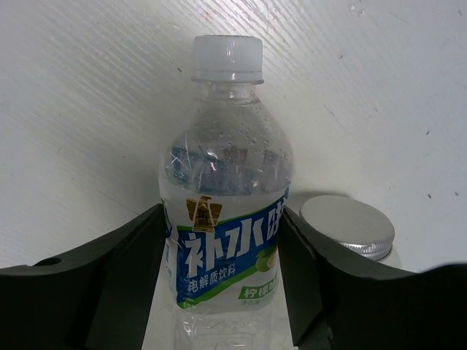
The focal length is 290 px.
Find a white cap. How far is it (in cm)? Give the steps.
Location: (222, 57)
Endpoints: (227, 36), (227, 81)
Span in pixels = 81 - 36 = 45 px
True span ~ 1.7 cm
Distance = focal length * true span / span in pixels = 290 * 1.7 / 45 = 11.0 cm
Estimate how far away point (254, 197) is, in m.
0.120
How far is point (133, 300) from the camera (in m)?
0.098
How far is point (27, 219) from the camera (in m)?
0.185
